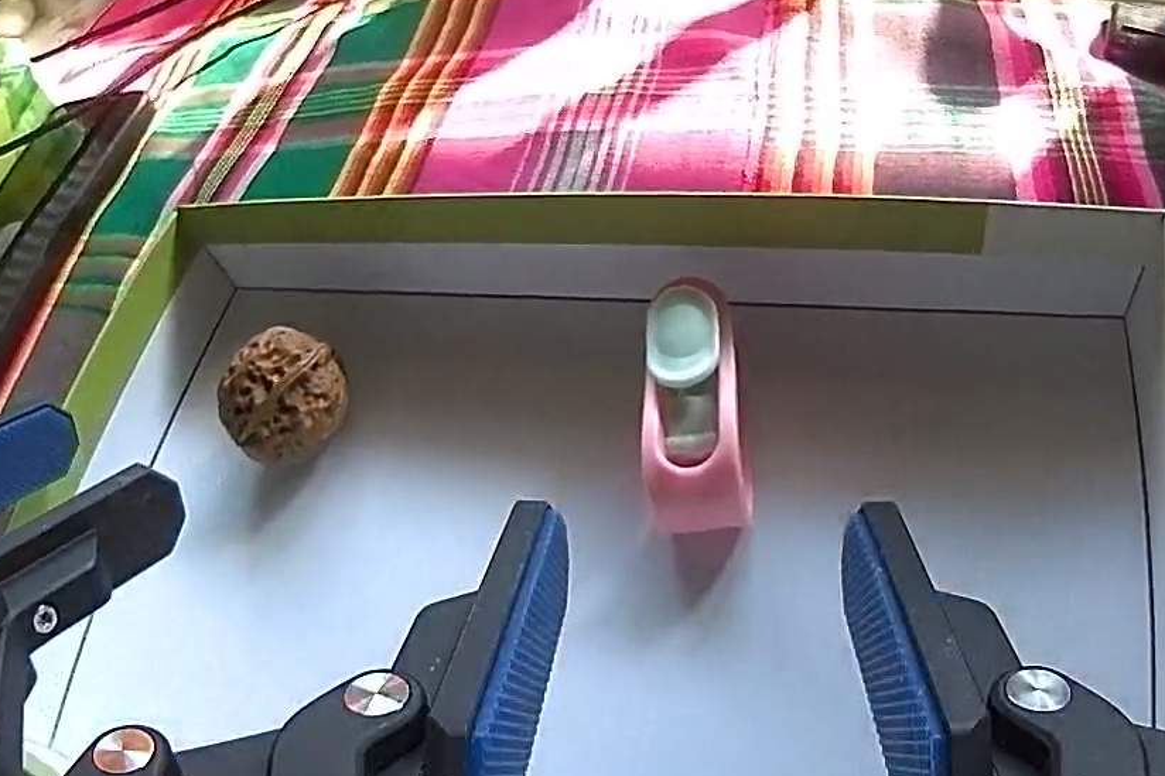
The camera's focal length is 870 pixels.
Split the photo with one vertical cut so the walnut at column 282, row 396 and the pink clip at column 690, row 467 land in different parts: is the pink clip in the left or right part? Right
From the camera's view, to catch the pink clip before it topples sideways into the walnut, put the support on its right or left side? Left
